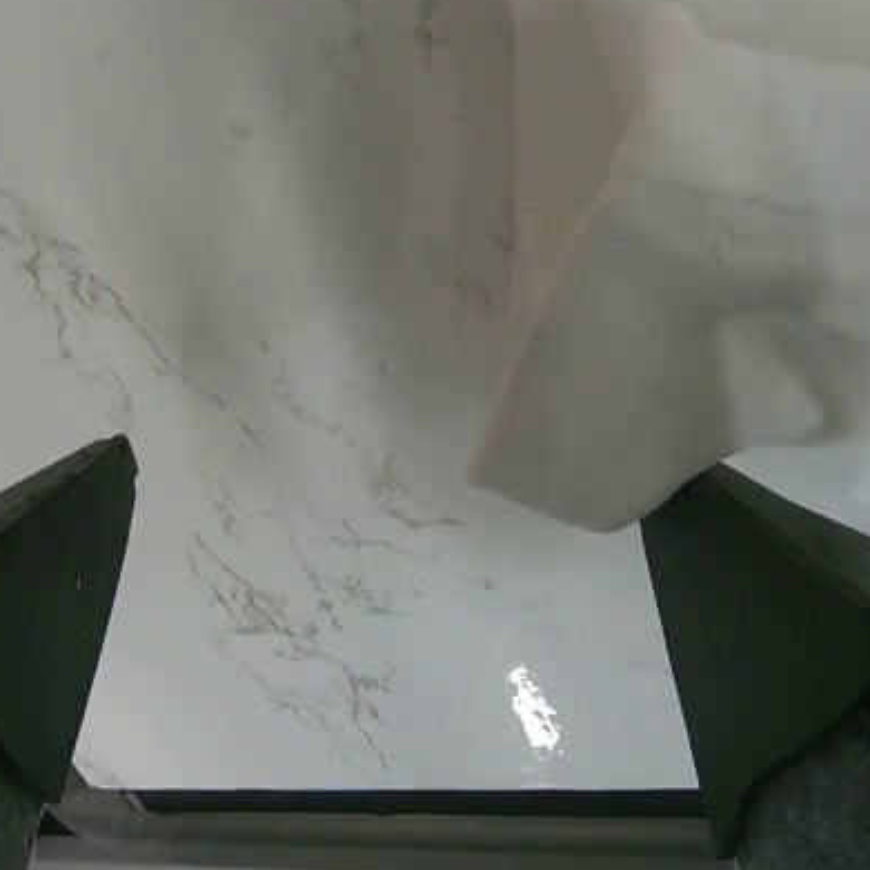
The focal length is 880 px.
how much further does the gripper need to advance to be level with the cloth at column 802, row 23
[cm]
2.1 cm
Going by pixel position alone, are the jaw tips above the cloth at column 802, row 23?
no
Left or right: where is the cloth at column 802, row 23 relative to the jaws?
right
